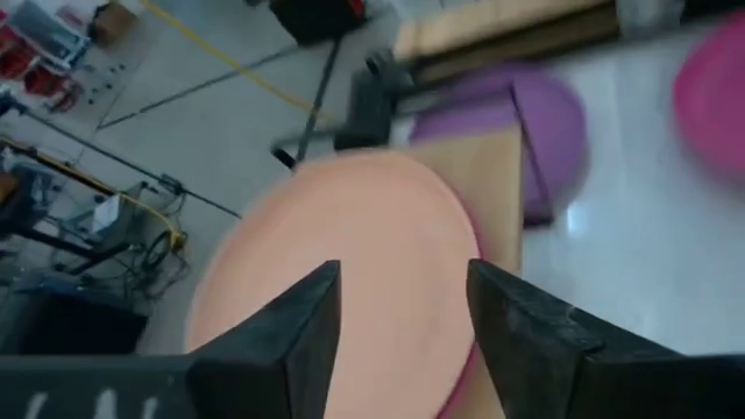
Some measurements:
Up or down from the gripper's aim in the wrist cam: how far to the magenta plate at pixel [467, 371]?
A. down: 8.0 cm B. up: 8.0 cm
A
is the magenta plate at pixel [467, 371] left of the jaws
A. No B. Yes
A
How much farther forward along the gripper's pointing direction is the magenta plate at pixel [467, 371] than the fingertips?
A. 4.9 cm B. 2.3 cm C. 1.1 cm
A
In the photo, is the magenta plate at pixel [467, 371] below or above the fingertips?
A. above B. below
B
